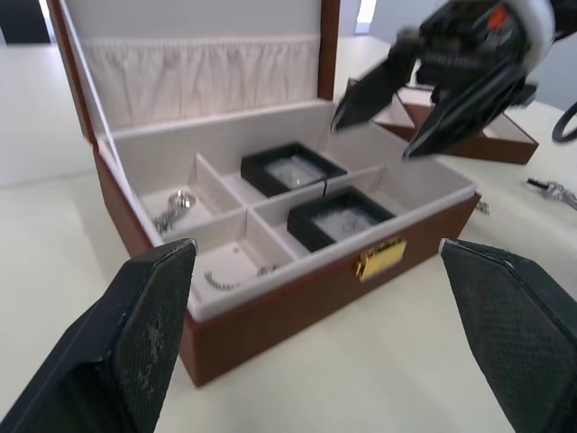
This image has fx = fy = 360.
Do you have the cases in sight?
Yes
Guess how far the point at <235, 401> is from the lens. Use cm. Tell me briefly.
From where the picture was taken, the point at <235, 401> is about 17.5 cm away.
